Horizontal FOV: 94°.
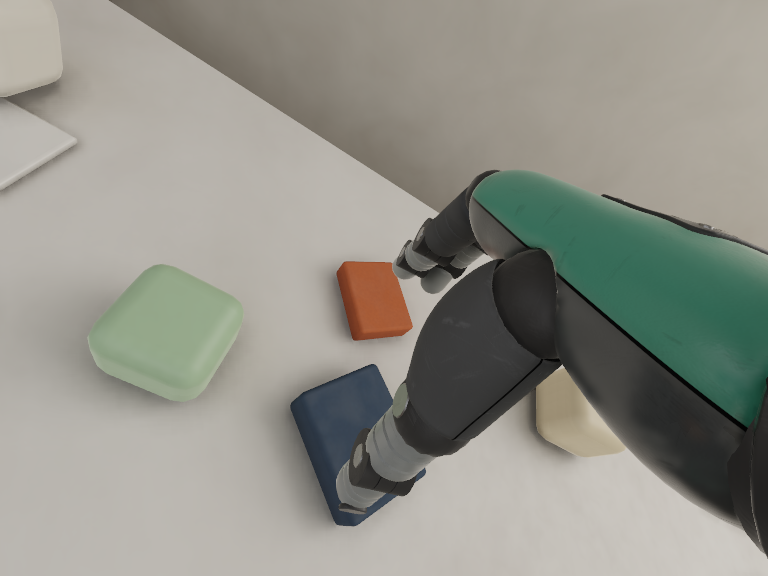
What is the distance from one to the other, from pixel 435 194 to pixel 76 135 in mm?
1620

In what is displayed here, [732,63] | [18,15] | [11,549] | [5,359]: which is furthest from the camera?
[732,63]

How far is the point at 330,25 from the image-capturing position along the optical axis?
1470mm

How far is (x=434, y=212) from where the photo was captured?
84.3 centimetres

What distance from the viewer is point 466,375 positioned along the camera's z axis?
0.101 meters

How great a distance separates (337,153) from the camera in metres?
0.781

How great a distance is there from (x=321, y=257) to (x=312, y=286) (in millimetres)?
63

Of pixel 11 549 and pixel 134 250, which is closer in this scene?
pixel 11 549

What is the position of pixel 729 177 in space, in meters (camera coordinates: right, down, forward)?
(1.455, -0.465, 1.511)

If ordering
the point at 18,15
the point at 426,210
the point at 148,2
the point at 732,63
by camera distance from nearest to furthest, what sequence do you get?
the point at 18,15 < the point at 426,210 < the point at 732,63 < the point at 148,2

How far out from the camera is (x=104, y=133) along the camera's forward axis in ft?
1.787

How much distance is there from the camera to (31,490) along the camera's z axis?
1.101ft

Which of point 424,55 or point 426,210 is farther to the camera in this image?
point 424,55

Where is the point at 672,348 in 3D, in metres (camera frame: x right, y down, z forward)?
(0.049, 0.010, 0.061)

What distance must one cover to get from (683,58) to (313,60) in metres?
1.421

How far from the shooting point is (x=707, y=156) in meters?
1.473

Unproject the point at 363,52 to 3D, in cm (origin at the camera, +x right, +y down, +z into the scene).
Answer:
(-8.7, -99.4, 151.3)

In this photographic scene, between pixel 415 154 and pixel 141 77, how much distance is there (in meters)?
1.341

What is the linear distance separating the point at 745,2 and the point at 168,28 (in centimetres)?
220.9

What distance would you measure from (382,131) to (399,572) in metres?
1.720

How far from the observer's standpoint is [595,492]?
660 mm

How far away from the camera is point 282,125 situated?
29.17 inches

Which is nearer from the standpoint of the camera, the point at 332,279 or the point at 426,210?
the point at 332,279
